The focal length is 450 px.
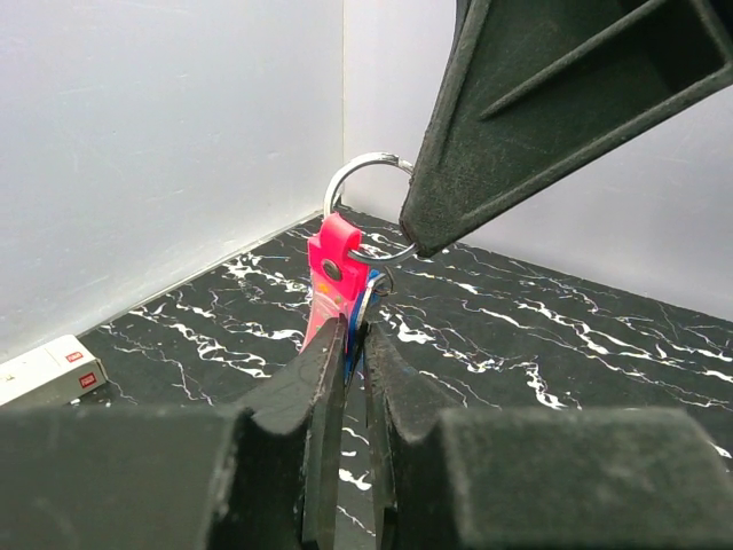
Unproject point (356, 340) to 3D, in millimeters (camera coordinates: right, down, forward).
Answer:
(0, 19, 137)

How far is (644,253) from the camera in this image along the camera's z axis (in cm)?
58.1

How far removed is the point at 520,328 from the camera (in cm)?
49.8

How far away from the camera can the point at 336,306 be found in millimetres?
140

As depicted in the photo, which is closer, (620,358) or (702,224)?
(620,358)

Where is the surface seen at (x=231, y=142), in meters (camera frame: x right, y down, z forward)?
(-0.174, -0.186, 0.616)

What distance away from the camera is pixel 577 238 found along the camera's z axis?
62.5 cm

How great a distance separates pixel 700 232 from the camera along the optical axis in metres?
0.535

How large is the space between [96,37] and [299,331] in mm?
362

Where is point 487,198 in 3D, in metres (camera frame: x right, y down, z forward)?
(0.033, -0.020, 0.113)

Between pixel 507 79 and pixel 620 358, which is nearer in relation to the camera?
pixel 507 79

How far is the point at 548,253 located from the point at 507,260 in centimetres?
7.3

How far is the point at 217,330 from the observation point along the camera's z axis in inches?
19.46

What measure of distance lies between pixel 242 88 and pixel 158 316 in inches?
12.64

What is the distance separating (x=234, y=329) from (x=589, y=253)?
19.06 inches

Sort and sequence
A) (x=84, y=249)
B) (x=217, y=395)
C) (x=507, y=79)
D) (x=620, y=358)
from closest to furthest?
(x=507, y=79)
(x=217, y=395)
(x=620, y=358)
(x=84, y=249)

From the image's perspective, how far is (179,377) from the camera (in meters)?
0.431

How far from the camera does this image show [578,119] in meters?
0.110

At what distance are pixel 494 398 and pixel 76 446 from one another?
41.7 cm

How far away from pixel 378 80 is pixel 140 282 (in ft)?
1.539

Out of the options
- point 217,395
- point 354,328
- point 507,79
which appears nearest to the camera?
point 507,79

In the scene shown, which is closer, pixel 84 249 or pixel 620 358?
pixel 620 358

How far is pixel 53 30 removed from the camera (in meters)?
0.416
